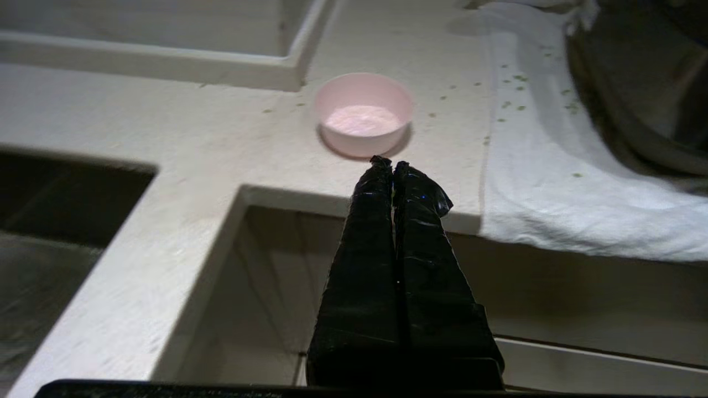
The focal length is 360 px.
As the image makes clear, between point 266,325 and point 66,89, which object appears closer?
point 66,89

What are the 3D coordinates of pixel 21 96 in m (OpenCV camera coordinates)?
(-0.469, -0.155, 0.494)

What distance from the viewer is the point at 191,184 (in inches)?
15.85

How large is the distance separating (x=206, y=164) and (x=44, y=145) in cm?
21.1

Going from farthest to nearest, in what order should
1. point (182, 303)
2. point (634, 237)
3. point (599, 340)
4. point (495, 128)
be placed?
1. point (599, 340)
2. point (495, 128)
3. point (634, 237)
4. point (182, 303)

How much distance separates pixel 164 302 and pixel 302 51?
0.374 meters

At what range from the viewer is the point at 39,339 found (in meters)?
0.507

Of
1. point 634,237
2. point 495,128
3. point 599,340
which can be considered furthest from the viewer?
point 599,340

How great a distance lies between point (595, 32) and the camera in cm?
46.2

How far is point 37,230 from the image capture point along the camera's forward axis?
0.591 metres

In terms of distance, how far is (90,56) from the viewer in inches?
20.18

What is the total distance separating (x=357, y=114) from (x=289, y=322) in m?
0.481

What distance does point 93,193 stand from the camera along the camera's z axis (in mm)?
486

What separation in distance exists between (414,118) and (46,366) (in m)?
0.451

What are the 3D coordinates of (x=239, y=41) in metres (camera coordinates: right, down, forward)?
(-0.159, -0.222, 0.478)

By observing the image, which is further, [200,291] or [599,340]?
[599,340]

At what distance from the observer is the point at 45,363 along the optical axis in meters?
0.285

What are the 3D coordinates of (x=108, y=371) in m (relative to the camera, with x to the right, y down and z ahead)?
(-0.198, 0.129, 0.282)

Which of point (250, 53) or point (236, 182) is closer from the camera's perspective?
point (236, 182)

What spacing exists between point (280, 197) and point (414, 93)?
0.249 m

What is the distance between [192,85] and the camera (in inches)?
20.35

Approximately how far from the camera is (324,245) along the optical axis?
51.9 cm

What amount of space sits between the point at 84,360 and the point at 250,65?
0.382 metres
